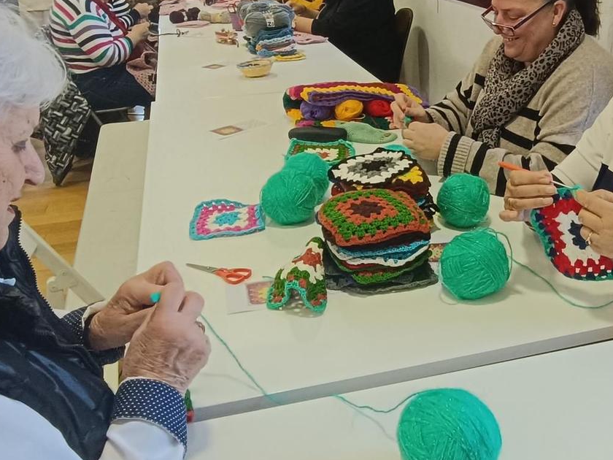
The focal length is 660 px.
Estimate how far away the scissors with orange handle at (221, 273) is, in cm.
126.2
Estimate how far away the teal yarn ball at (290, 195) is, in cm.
145.1
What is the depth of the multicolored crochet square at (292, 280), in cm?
115.9
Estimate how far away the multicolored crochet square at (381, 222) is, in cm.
124.0
